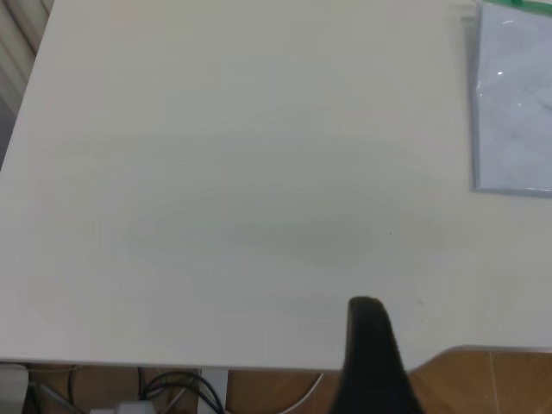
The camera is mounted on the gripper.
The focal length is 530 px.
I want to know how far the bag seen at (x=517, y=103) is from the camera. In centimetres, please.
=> approx. 55.9 centimetres
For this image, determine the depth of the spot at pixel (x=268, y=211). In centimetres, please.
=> approx. 50.8 centimetres
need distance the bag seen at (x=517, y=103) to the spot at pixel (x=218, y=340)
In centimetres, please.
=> approx. 39.0 centimetres
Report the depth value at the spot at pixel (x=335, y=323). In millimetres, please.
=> approx. 460 millimetres
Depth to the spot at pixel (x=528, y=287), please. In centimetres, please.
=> approx. 47.4 centimetres
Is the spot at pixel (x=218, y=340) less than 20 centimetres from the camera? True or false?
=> false
